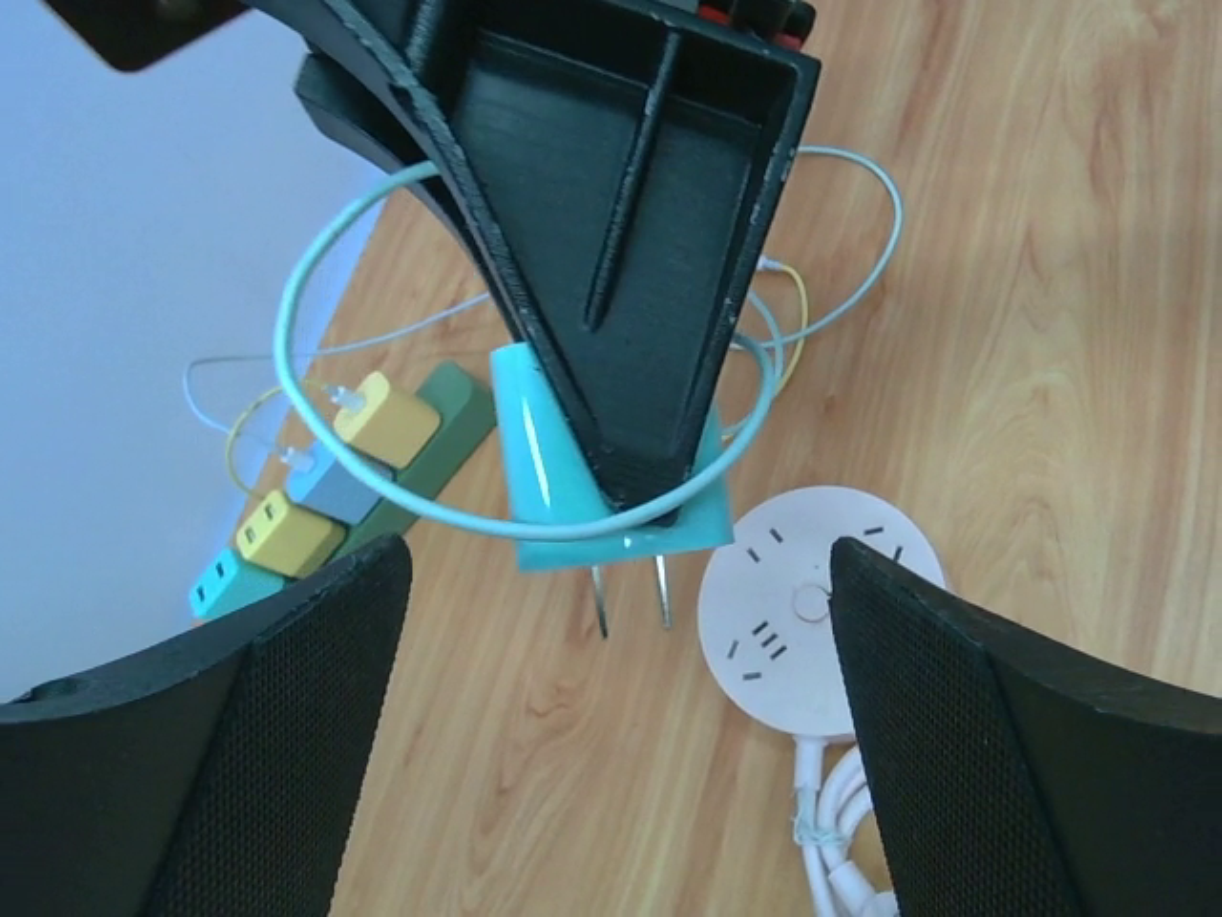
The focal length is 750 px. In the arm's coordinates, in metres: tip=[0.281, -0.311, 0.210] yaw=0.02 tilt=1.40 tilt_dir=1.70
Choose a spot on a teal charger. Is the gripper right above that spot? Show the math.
Teal charger: at (548, 478)
Spot straight below the gripper: (618, 566)
Gap right in the picture ~ 0.002 m
Gap up in the picture ~ 0.008 m
Picture right, in the arm's axes = (cos(yaw), sin(yaw)) = (cos(0.02), sin(0.02)) = (1.000, 0.020)
Picture up, in the arm's axes = (-sin(yaw), cos(yaw)) = (-0.020, 1.000)
Move = gap right * picture right + gap up * picture up = 0.002 * (1.000, 0.020) + 0.008 * (-0.020, 1.000) = (0.002, 0.008) m
Target = tip + move = (0.281, -0.311) + (0.002, 0.008) = (0.283, -0.303) m
Distance to move = sqrt(0.002**2 + 0.008**2) = 0.008 m
Lined up (within 0.02 m)? 0.008 < 0.02, so yes
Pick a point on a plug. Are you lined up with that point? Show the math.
Plug: at (287, 539)
Spot straight below the gripper: (618, 566)
Gap right in the picture ~ -0.295 m
Gap up in the picture ~ 0.114 m
Picture right, in the arm's axes = (cos(yaw), sin(yaw)) = (cos(0.02), sin(0.02)) = (1.000, 0.020)
Picture up, in the arm's axes = (-sin(yaw), cos(yaw)) = (-0.020, 1.000)
Move = gap right * picture right + gap up * picture up = -0.295 * (1.000, 0.020) + 0.114 * (-0.020, 1.000) = (-0.297, 0.108) m
Target = tip + move = (0.281, -0.311) + (-0.297, 0.108) = (-0.016, -0.203) m
Distance to move = sqrt((-0.297)**2 + 0.108**2) = 0.316 m
Lined up (within 0.02 m)? 0.316 >= 0.02, so no
